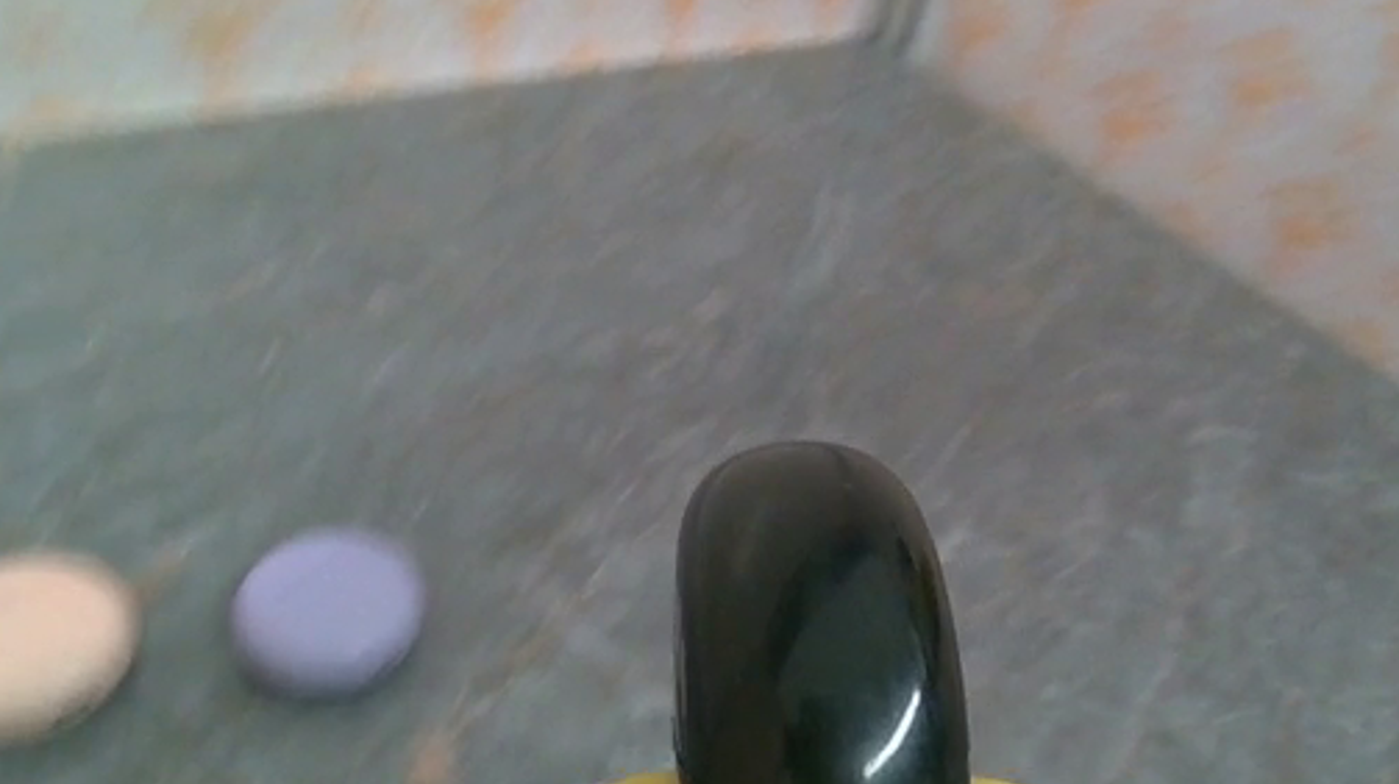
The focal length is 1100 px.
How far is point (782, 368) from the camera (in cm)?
47.2
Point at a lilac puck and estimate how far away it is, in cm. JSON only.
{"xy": [329, 613], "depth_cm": 30.1}
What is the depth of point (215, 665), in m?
0.30
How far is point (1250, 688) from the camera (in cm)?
40.7
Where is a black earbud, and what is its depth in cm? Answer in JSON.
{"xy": [821, 715], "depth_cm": 6.8}
